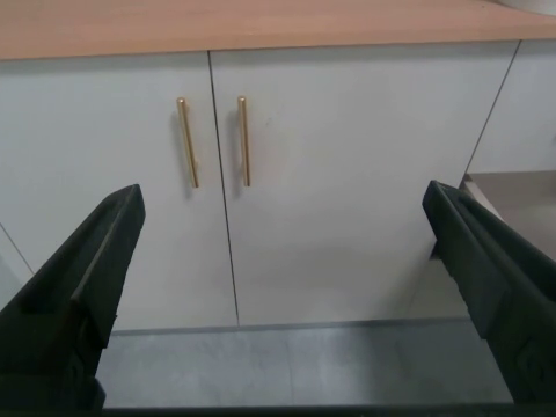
Say which is more distant from the camera: the surface at x=438, y=333 or the pale cupboard doors at pixel x=213, y=232. Reply in plain English.
The surface at x=438, y=333, it's more distant.
Tell me the distance between the camera and the surface at x=431, y=138. A rough figure will do. Reply in plain English.
61cm.
How much distance lies between the surface at x=254, y=154 and the pale cupboard doors at pixel x=213, y=232, point to point? A rough figure will do. Reply in plain English.
~19cm
In this picture, how far from the camera is the surface at x=455, y=48? A rough figure will do. Reply in plain English.
The depth is 51cm.
Report the depth value at the surface at x=538, y=93. A rough figure will do. Reply in plain English.
About 58cm.
dist the surface at x=73, y=189 to the surface at x=538, y=93? A rough figure will do. Reply in plain English.
~73cm
